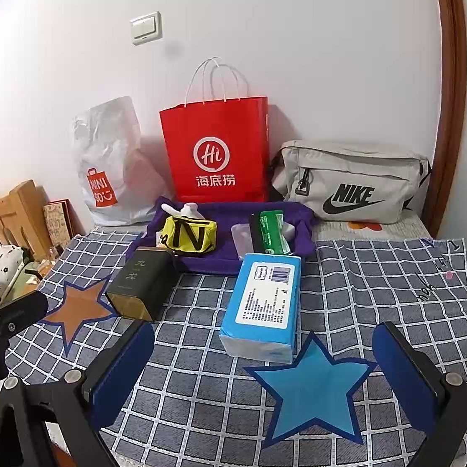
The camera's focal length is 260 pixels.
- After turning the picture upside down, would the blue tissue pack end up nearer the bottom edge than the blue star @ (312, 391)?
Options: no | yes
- yes
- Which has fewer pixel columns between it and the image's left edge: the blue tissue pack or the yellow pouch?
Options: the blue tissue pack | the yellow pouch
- the yellow pouch
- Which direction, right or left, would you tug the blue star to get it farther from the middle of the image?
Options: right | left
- right
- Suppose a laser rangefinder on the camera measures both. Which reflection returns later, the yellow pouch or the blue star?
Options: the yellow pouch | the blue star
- the yellow pouch
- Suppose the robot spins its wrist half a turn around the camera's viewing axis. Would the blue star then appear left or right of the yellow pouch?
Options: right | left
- left
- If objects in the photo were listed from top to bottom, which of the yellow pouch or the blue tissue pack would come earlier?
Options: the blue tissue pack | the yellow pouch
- the yellow pouch
